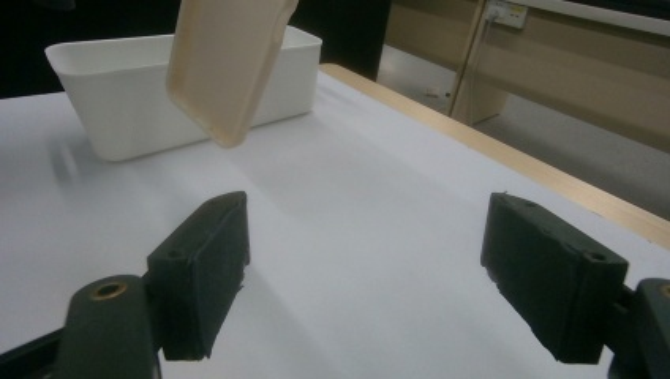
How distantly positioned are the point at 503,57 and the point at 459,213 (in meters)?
1.59

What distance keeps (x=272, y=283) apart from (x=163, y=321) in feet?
0.62

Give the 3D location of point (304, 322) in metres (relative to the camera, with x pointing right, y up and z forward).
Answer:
(-0.020, -0.089, 0.227)

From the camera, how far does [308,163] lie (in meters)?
0.38

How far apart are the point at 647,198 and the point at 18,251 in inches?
88.23

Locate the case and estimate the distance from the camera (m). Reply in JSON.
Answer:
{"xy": [225, 63], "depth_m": 0.237}

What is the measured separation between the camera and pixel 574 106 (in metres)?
1.47

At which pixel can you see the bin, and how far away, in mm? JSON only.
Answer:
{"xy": [157, 87], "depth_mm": 326}

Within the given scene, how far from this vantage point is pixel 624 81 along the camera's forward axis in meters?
1.31

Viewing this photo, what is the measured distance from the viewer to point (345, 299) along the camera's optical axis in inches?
9.62

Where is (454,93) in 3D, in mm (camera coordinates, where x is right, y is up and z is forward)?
(658, 523, 1883)

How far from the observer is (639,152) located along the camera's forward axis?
2.03 m

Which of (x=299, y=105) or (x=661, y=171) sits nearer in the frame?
(x=299, y=105)

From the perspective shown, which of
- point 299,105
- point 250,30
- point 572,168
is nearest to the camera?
point 250,30

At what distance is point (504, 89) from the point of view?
167.4 cm

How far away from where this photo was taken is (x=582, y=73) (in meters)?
1.41

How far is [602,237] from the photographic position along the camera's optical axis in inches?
12.53

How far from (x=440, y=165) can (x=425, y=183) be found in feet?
0.16

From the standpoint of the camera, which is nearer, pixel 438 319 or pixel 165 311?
pixel 165 311
